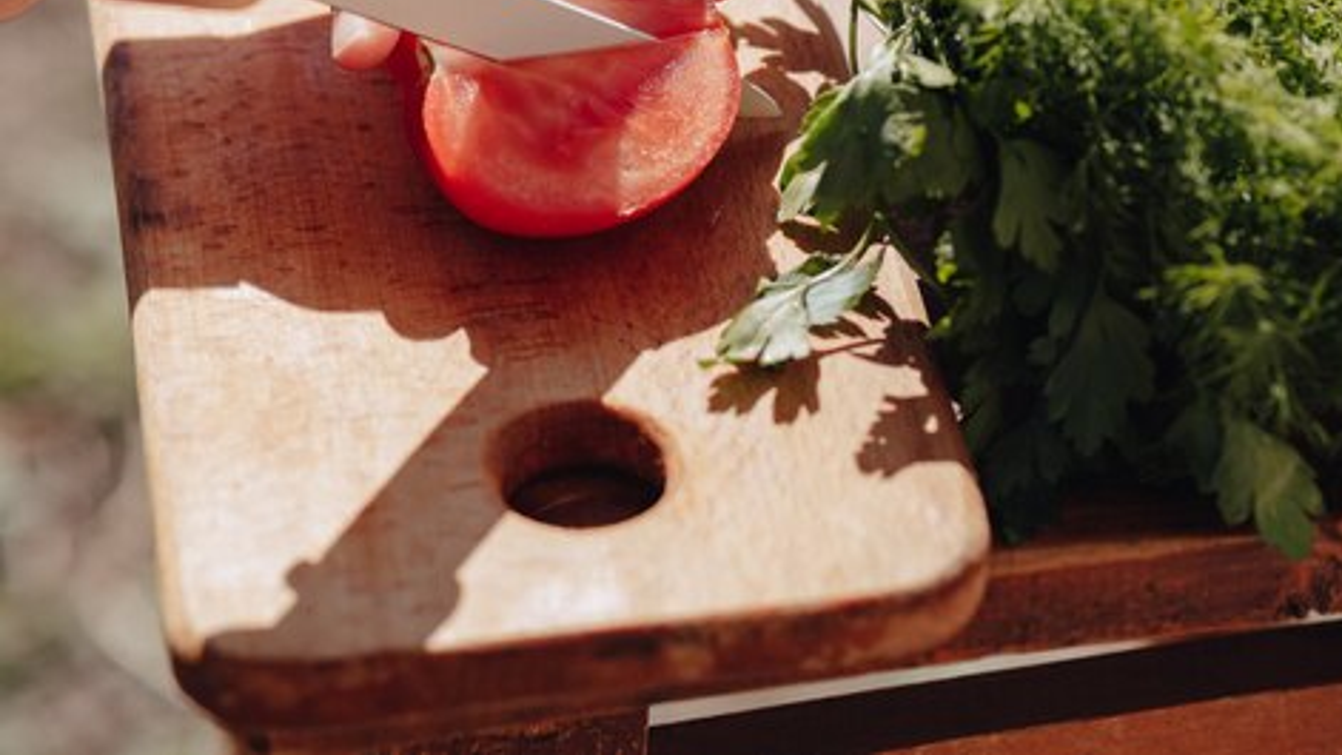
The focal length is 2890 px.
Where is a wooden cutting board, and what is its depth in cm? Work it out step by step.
Position in the image: (505, 397)
Opposite edges: (129, 252), (975, 585)
Span in pixels = √((975 − 129)² + (585 − 252)²) = 909 px
True span ≈ 17.9 cm
Distance = focal length × true span ÷ span in pixels = 2890 × 17.9 ÷ 909 = 56.9 cm
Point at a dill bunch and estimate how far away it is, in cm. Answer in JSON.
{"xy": [1195, 158], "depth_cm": 53.9}
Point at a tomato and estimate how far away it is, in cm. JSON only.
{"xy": [571, 98], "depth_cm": 61.0}
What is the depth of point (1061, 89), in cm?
55.4
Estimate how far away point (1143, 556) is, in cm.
55.7
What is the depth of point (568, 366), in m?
0.59
